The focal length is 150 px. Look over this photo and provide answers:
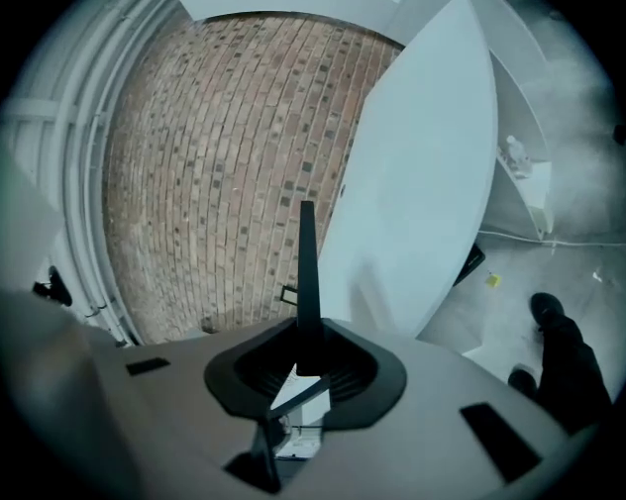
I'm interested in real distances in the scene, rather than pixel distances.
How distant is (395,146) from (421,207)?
0.587ft

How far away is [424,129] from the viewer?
0.168 metres

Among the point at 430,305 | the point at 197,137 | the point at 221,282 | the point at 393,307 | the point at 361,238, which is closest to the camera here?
the point at 430,305

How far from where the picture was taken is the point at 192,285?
804 millimetres

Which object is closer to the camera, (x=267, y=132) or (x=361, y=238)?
(x=361, y=238)

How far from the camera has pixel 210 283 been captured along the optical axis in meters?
0.804

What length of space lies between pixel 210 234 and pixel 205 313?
603mm

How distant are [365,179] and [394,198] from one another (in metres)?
0.180

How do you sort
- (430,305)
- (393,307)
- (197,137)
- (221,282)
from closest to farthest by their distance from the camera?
1. (430,305)
2. (393,307)
3. (197,137)
4. (221,282)

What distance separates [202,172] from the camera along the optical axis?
1.944 ft

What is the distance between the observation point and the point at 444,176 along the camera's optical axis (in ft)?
0.453

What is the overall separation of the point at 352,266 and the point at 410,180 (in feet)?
0.742

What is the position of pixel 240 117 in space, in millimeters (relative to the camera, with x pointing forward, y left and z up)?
(519, 340, 618)

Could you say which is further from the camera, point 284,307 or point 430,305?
point 284,307

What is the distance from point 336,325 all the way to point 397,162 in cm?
30.1

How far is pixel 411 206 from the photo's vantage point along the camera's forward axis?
0.194m

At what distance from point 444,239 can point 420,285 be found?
60 millimetres

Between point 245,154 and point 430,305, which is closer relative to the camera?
point 430,305

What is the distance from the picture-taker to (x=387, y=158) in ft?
0.916

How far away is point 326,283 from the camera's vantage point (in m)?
0.542

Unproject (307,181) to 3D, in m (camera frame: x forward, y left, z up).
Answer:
(0.650, 0.025, 0.313)

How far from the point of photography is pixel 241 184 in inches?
24.92

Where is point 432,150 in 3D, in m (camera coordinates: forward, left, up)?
(0.156, -0.170, 0.142)
